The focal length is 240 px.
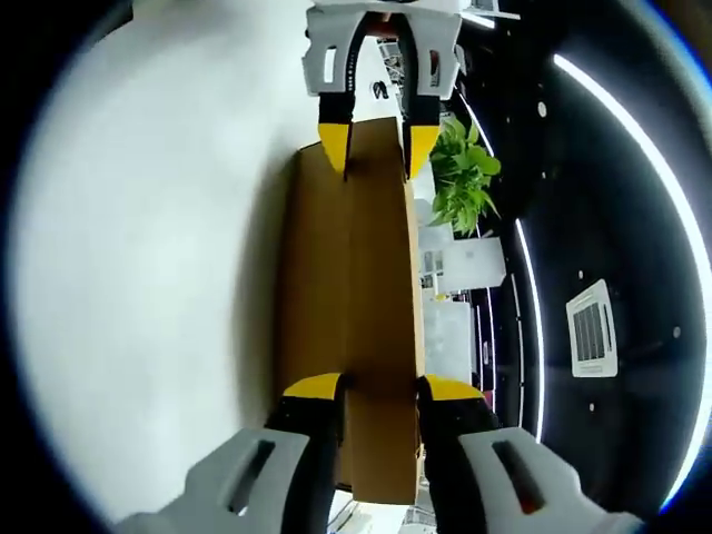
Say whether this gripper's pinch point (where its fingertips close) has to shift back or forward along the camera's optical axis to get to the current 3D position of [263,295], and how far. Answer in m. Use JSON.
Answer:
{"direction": "forward", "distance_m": 0.030}

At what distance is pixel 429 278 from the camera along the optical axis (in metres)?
3.58

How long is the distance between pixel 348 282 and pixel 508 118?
452.1 centimetres

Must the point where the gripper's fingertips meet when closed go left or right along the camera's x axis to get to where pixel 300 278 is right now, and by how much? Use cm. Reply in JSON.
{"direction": "left", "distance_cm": 5.7}

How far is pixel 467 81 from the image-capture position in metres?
3.50

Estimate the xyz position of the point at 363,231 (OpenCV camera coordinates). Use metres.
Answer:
(-0.006, -0.023, 0.138)

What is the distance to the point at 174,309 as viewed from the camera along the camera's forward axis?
8.7cm

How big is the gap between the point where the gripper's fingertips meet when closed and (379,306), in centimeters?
3.9

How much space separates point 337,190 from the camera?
15.7 centimetres

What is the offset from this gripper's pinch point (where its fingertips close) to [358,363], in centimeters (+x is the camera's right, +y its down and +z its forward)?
(-1.9, -0.8, -1.4)

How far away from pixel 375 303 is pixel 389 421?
6.2 centimetres

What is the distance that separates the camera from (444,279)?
555.3 centimetres

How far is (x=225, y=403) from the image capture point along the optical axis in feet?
0.34

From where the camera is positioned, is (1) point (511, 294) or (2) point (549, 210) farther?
(1) point (511, 294)

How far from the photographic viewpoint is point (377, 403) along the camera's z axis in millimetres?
104

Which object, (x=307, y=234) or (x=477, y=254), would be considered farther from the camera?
(x=477, y=254)

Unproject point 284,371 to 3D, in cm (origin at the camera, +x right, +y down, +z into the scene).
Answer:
(-5.6, 6.3, 13.0)

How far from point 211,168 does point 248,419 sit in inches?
6.59

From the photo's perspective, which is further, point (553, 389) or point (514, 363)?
point (514, 363)

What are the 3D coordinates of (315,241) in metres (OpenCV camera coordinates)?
(-0.038, -0.019, 0.148)

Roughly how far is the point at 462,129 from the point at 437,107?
23.46 inches

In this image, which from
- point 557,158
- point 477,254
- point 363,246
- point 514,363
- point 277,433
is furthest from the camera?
point 477,254

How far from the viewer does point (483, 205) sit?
0.65 m

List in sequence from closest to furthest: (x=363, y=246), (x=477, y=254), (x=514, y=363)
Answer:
1. (x=363, y=246)
2. (x=514, y=363)
3. (x=477, y=254)

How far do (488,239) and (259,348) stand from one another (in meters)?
5.92

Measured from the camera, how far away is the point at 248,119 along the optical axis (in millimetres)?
140

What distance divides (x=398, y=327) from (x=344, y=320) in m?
0.03
